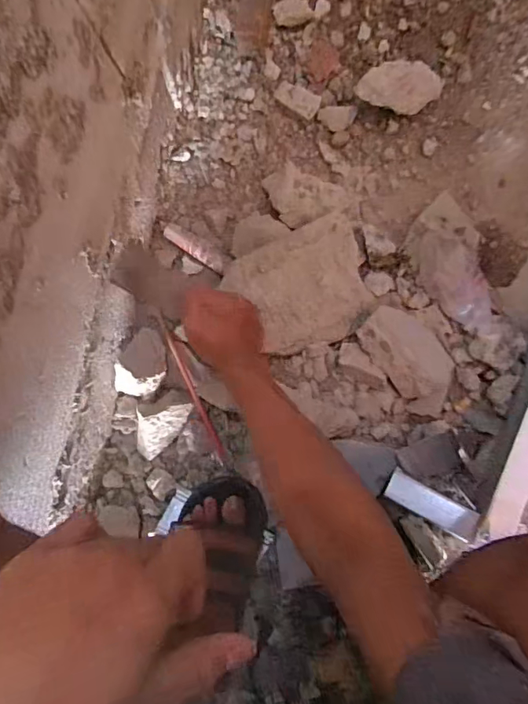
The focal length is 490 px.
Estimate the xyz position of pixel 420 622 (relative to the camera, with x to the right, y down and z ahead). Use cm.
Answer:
(9.5, 16.5, 29.8)

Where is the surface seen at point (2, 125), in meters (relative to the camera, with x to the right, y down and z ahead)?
(-0.180, -0.156, 0.338)

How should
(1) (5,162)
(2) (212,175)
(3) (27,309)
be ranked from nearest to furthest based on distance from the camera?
(1) (5,162) < (3) (27,309) < (2) (212,175)

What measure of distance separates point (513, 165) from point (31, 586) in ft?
2.405

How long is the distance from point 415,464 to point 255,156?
0.480m

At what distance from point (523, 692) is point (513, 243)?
21.89 inches

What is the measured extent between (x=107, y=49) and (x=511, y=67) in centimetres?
56.3

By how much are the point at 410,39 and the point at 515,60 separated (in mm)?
153

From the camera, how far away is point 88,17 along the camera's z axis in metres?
0.417

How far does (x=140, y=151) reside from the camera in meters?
0.574

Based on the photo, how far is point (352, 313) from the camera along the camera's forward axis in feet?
2.076

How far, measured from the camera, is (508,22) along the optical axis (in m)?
0.691

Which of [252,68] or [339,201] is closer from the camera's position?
[339,201]

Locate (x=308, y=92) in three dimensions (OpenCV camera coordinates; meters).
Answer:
(0.062, -0.361, 0.681)

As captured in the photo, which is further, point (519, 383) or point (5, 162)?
point (519, 383)

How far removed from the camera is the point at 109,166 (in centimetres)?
51.4

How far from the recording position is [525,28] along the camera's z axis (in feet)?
2.262

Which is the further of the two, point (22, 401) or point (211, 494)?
point (211, 494)

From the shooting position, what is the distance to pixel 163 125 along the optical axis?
65.9 cm

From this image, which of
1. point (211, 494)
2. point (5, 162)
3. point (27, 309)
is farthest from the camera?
point (211, 494)

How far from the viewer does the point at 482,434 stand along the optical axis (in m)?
0.621

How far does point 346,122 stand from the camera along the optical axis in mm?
687

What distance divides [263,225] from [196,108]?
21.7 cm
